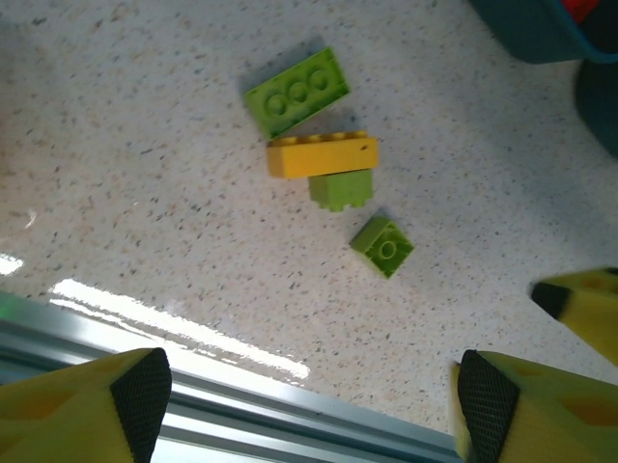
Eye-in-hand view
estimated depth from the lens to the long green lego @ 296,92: 23.3 cm
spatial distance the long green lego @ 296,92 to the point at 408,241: 12.8 cm
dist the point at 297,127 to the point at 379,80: 7.0 cm
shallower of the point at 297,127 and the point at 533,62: the point at 297,127
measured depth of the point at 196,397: 25.8 cm
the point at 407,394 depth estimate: 33.1 cm
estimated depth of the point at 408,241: 27.0 cm
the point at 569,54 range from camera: 26.1 cm
